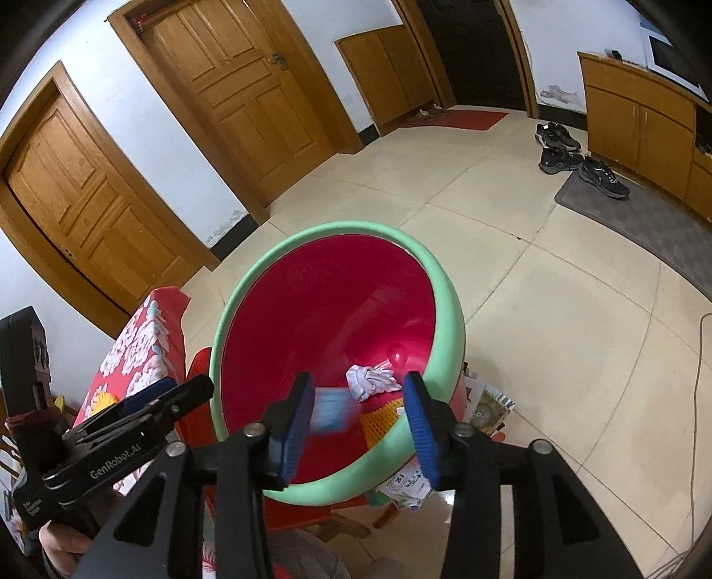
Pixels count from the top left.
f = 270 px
> Estimate how far the point at (x=190, y=260) lies from the point at (x=370, y=477) in the physical scene.
205.5 centimeters
> Estimate how far the point at (x=317, y=203) lies from the point at (x=202, y=149) in the physical scene.
81.1 centimeters
> Estimate how far the point at (x=502, y=193) lies from the point at (x=334, y=247) in the physical scene.
102.9 centimeters
> Find the depth of the point at (x=564, y=298).
61.8 centimeters
> Quick one: depth of the point at (x=370, y=477)?
12.4 centimeters
> closest to cam between the point at (x=317, y=203) and the point at (x=502, y=193)?
the point at (x=502, y=193)
> Nearer to camera: the point at (x=190, y=260), or the point at (x=334, y=247)?
the point at (x=334, y=247)
